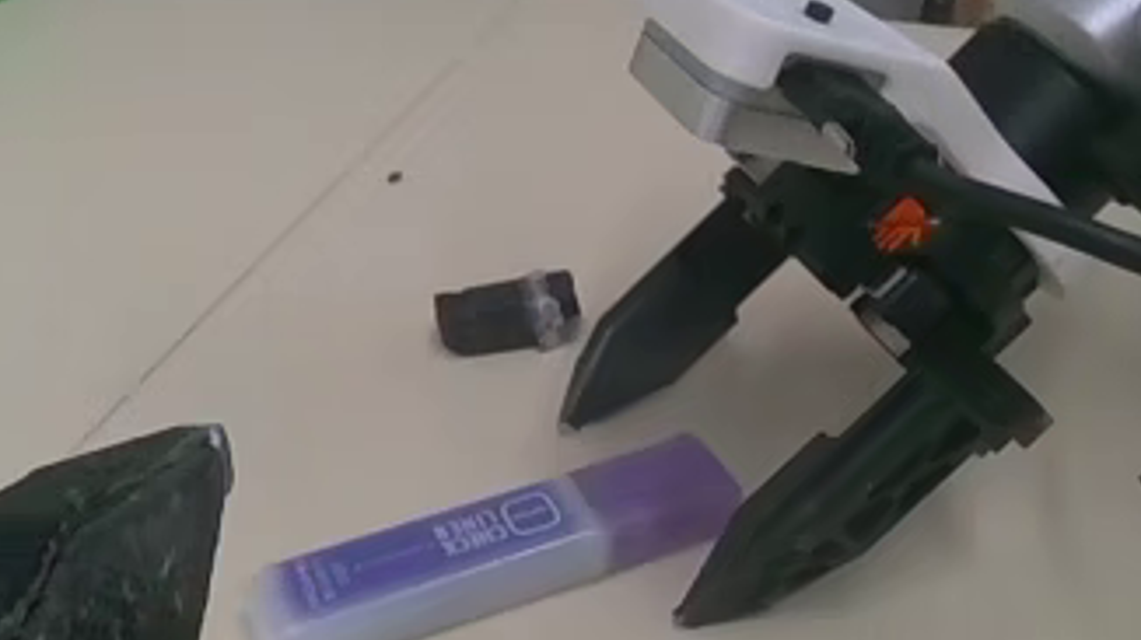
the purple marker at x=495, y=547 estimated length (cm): 11.0
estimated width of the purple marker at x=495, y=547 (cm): 2.5
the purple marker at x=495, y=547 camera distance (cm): 29.7
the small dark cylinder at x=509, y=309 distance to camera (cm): 37.1
